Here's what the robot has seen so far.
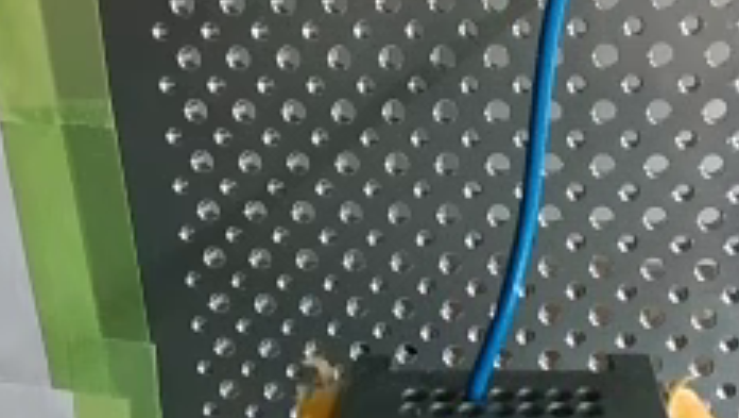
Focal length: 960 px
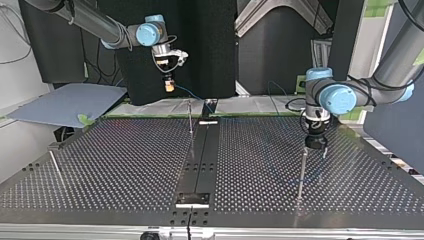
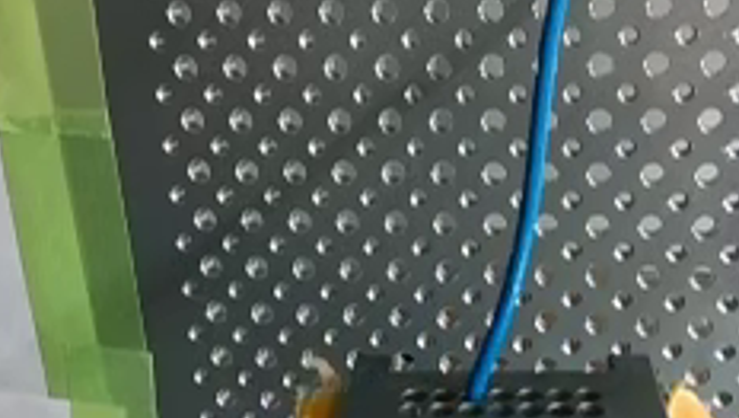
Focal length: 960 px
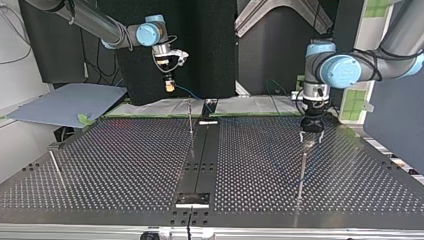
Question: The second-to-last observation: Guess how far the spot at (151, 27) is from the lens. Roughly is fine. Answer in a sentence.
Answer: That's 15 inches.

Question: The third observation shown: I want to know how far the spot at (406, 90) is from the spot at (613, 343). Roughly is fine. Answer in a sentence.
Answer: It comes to 5 inches.

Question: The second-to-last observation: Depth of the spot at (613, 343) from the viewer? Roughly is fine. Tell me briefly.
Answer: About 15 inches from the camera.

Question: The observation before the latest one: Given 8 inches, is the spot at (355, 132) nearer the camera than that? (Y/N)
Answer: N

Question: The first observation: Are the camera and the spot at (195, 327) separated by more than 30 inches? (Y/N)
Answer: N

